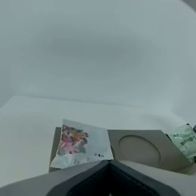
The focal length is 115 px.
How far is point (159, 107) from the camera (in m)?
0.608
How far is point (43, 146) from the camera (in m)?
0.229
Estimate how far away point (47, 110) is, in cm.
35.3
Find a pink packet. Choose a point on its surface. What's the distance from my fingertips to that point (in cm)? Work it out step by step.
Where the fingertips would meet: pixel (116, 157), depth ≈ 11.0 cm
Pink packet: pixel (79, 143), depth ≈ 16.1 cm
Forward = object depth - fingertip depth = 16.1 - 11.0 = 5.1 cm
Right of the fingertips ≈ -5.0 cm
Down from the fingertips ≈ 0.3 cm
Total distance = √(forward² + right² + down²) = √(5.1² + (-5.0)² + 0.3²) = 7.1 cm
